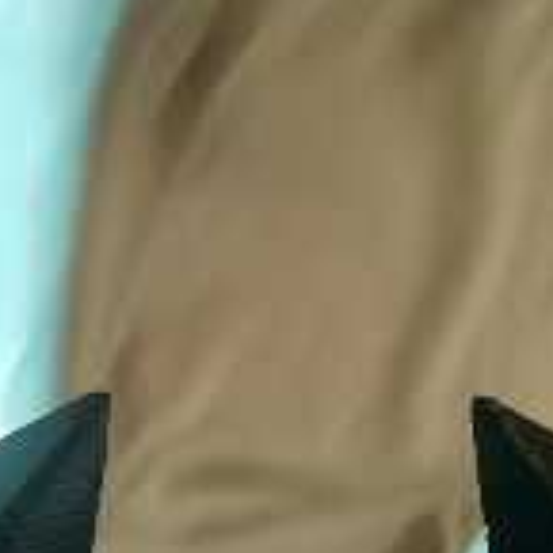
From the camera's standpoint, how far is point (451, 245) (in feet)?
1.03

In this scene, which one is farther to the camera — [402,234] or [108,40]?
[402,234]

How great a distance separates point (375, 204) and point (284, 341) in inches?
2.04

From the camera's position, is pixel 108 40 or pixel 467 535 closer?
pixel 108 40

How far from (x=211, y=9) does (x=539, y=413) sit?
0.812ft

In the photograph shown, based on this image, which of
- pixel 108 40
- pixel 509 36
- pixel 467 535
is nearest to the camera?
pixel 108 40

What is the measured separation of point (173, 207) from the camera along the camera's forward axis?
0.24 meters

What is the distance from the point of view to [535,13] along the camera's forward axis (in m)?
0.29

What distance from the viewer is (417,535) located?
0.38 m

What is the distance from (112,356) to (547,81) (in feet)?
0.56

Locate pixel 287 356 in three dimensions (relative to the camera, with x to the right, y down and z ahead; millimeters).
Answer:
(4, 26, 292)

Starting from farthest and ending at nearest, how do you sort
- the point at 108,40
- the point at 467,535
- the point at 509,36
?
the point at 467,535 > the point at 509,36 > the point at 108,40

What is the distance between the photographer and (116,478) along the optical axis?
27.4 cm

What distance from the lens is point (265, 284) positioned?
10.78 inches

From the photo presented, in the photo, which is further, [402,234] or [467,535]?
[467,535]

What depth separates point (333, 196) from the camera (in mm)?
275

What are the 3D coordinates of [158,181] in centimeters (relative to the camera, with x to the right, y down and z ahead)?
(-3.1, -2.5, 23.9)

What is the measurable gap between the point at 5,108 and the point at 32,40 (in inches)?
0.65

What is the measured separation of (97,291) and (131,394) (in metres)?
0.04

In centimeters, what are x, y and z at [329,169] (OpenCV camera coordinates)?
(1.6, -3.2, 27.0)

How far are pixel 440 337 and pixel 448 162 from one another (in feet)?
0.23

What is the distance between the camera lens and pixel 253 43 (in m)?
0.24

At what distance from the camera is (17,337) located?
9.22 inches
